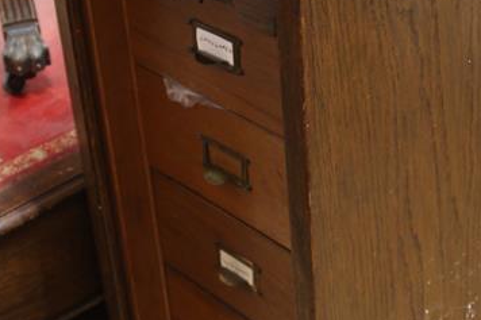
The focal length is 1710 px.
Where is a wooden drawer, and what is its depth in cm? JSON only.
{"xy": [216, 155], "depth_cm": 171.0}
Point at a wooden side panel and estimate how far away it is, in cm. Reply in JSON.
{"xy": [472, 258], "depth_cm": 176.2}
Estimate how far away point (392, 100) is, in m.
1.594
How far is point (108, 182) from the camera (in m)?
1.817
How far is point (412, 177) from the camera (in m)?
1.651
